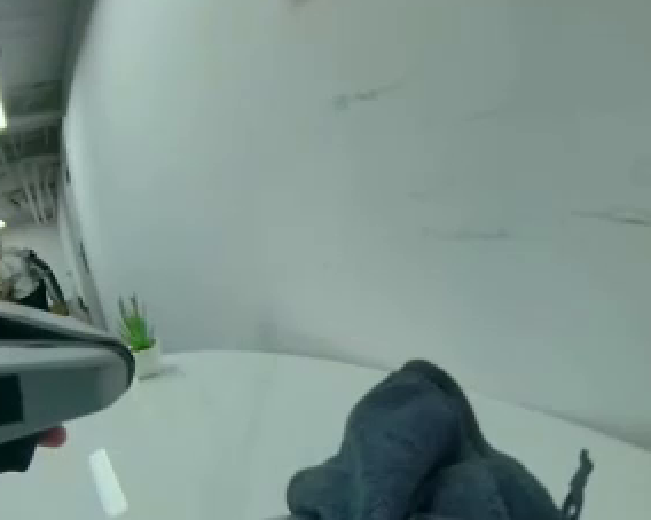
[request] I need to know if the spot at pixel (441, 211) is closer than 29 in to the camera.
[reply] Yes
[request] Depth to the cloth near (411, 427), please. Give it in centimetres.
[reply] 10.9
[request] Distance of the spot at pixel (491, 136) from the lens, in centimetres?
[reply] 27.3
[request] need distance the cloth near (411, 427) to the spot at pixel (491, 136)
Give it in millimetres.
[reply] 257
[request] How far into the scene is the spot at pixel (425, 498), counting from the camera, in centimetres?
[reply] 8.9
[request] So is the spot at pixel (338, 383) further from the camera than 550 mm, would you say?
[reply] No
